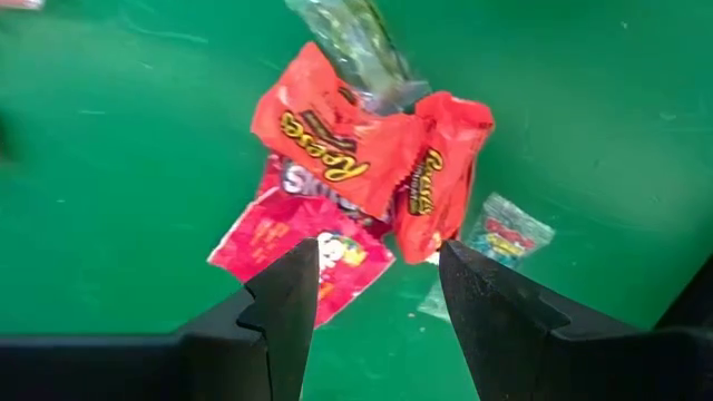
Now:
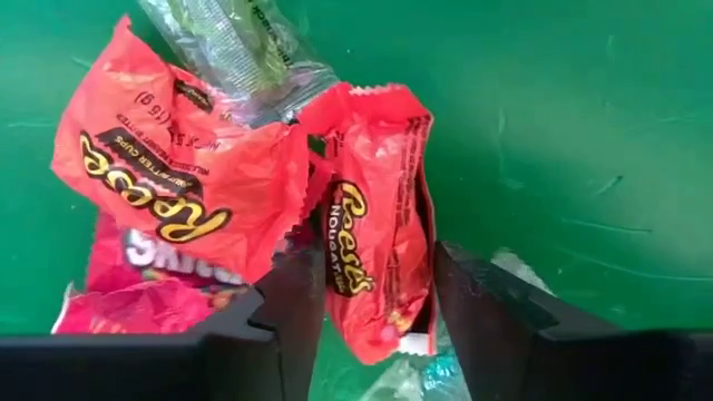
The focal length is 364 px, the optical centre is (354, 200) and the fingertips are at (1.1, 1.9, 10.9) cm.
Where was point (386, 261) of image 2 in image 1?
[445, 199]
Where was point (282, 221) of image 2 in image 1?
[397, 172]
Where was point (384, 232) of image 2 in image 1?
[451, 181]
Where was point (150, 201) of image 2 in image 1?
[322, 154]
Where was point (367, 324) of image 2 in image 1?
[419, 236]
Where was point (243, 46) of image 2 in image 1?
[381, 65]
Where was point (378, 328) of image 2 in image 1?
[425, 239]
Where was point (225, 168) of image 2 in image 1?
[369, 137]
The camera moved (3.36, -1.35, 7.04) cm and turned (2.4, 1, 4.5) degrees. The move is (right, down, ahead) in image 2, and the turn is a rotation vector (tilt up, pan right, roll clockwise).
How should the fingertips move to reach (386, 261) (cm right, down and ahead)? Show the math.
Match in image 1: (445, 199)
Lens distortion: small
Without the rotation = (445, 199) rotated by (-2.4, -1, -4.5) degrees = (439, 207)
Parallax in y = 207 - 261 = -54 px
Pixels from centre = 207 - 200 = 7 px
Depth = (focal length × move down - pixels from centre × move ahead) / parallax = (364 × (-1.35) - 7 × 7.04) / (-54) = (-491.4 - 49.28) / (-54) = -540.68 / (-54) = 10.0 cm
Right of the camera = (x - centre x) × depth / focal length = (386 - 354) × 10.0 / 364 = 0.9 cm
Down from the camera = (y - centre y) × depth / focal length = (261 - 200) × 10.0 / 364 = 1.7 cm
Offset = (right, down, depth) - fingertips = (0.9, 1.7, 10.0) - (1.1, 1.9, 10.9) = (-0.2, -0.2, -0.9) cm
Between the fingers? yes
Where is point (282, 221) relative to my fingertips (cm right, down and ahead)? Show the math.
Match in image 1: (397, 172)
Lens distortion: small
Without the rotation = (397, 172) rotated by (-2.4, -1, -4.5) degrees = (389, 184)
Parallax in x = 389 - 282 = 107 px
Pixels from centre = 389 - 354 = 35 px
Depth = (focal length × move right - pixels from centre × move ahead) / parallax = (364 × 3.36 - 35 × 7.04) / 107 = (1223.04 - 246.4) / 107 = 976.64 / 107 = 9.1 cm
Right of the camera = (x - centre x) × depth / focal length = (282 - 354) × 9.1 / 364 = -1.8 cm
Down from the camera = (y - centre y) × depth / focal length = (221 - 200) × 9.1 / 364 = 0.5 cm
Offset = (right, down, depth) - fingertips = (-1.8, 0.5, 9.1) - (1.1, 1.9, 10.9) = (-2.9, -1.4, -1.8) cm
Between the fingers? no
